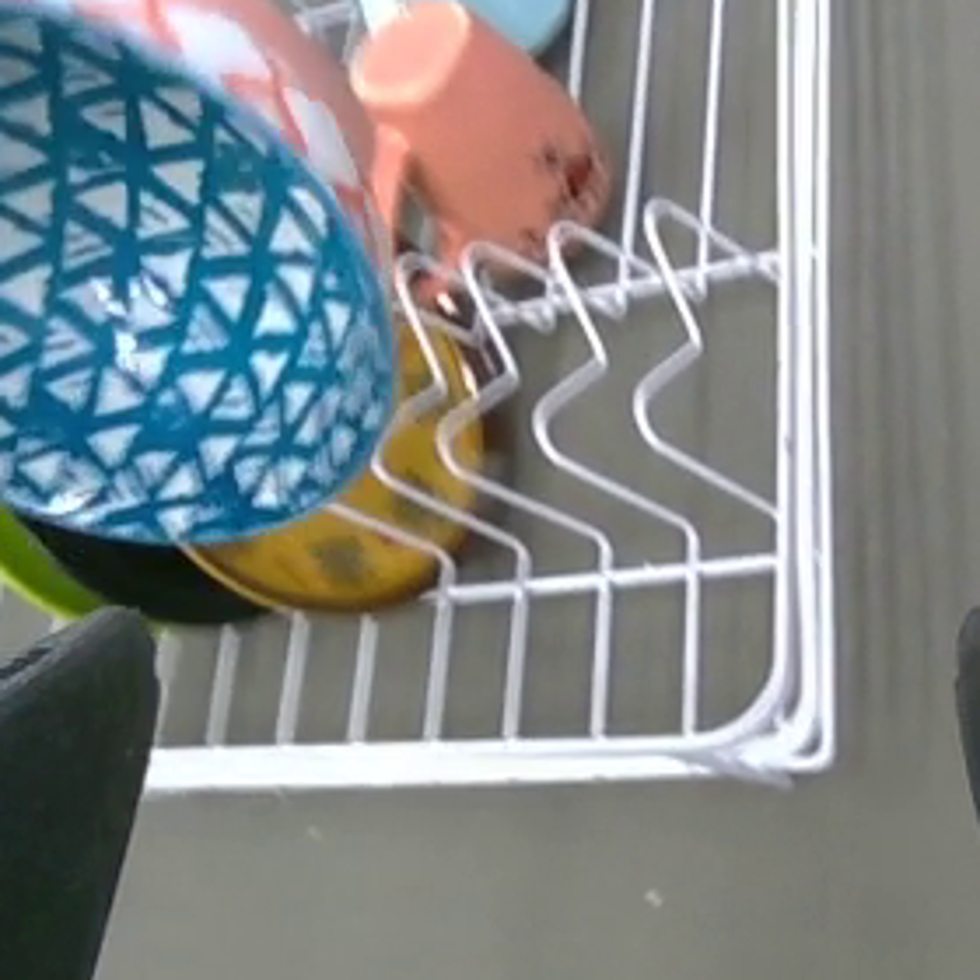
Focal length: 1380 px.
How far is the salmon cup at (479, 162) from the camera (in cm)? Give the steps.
Real size ≈ 9.9 cm
Opposite edges: (395, 15), (534, 258)
Size in pixels = √((534 - 395)² + (258 - 15)²) = 280 px
Depth = focal length × real size / size in pixels = 1380 × 9.9 / 280 = 48.8 cm
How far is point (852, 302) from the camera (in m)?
0.47
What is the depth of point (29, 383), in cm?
28.5
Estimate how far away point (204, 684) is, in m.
0.52
